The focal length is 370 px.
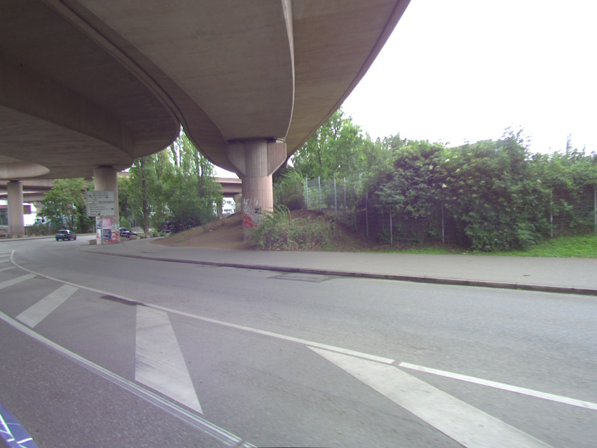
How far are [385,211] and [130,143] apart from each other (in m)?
23.4

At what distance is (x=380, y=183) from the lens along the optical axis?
17739 millimetres

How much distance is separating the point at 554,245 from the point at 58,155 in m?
29.2

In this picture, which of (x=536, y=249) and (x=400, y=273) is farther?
(x=536, y=249)

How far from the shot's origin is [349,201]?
19836 mm

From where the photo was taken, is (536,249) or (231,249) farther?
(231,249)

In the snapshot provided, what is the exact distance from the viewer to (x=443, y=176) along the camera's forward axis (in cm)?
1532

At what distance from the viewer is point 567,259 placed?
11.3m

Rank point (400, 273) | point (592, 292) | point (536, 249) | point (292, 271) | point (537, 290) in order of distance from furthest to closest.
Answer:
1. point (536, 249)
2. point (292, 271)
3. point (400, 273)
4. point (537, 290)
5. point (592, 292)

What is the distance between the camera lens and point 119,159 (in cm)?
3098

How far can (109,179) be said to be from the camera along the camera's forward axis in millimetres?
34632

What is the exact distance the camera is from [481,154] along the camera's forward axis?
47.7ft

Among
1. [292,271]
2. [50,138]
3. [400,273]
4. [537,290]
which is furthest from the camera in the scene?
[50,138]

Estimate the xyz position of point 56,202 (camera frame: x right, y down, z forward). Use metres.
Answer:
(-45.04, -3.78, 68.17)

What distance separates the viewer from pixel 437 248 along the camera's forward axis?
1517cm

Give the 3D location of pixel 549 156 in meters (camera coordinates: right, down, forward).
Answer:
(9.20, -2.41, 13.89)

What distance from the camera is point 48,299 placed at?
798cm

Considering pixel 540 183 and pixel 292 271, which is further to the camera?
pixel 540 183

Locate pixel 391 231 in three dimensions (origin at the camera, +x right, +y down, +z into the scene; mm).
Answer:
(4129, 318, 16638)

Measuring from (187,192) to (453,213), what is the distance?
95.8ft

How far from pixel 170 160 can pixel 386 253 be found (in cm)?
6302

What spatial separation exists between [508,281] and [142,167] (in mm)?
56797

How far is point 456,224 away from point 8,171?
58820mm
